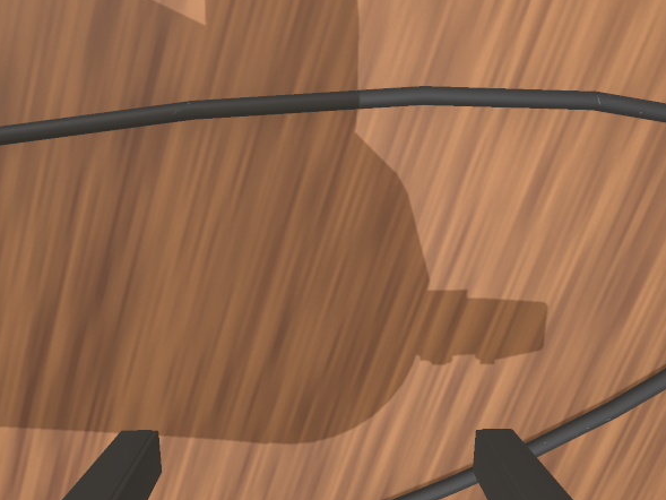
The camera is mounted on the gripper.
### distance from camera to the point at (450, 154)? Tell me briefly.
14.1 cm from the camera.

### How far does the point at (292, 448) lie from the point of view of this shot? Answer in a sentence.
The point at (292, 448) sits about 15.6 cm away.

### How much distance separates the camera from the point at (507, 163)? Tell me briefly.
14.3 cm, roughly.

### Distance of the point at (450, 154) relative to the point at (292, 448)? Tell me briefly.
~11.6 cm

### am i right that the point at (299, 101) is further from camera than the point at (374, 463)
no

